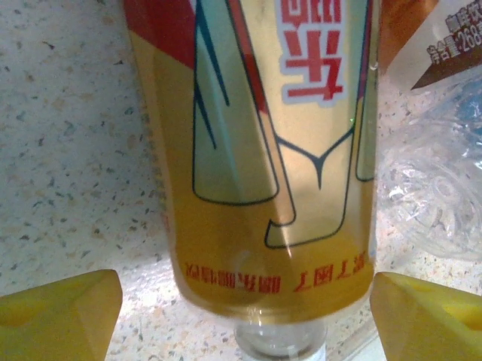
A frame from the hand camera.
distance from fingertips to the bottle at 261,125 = 5.8 centimetres
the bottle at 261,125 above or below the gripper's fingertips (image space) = above
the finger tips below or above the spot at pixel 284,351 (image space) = above
